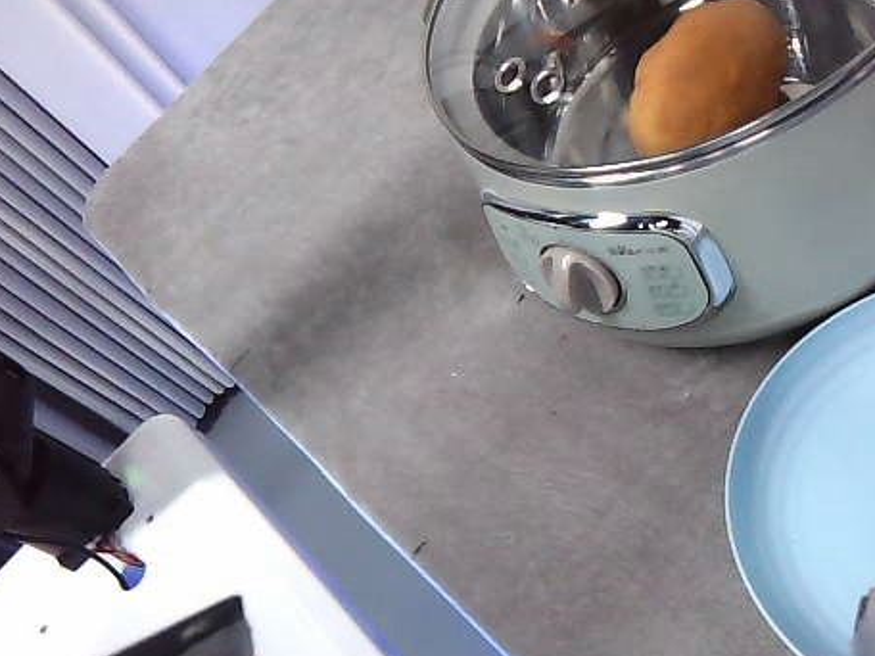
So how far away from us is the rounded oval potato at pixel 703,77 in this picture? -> 0.382 m
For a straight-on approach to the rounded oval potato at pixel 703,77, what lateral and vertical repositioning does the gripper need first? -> Right 0.065 m, up 0.088 m
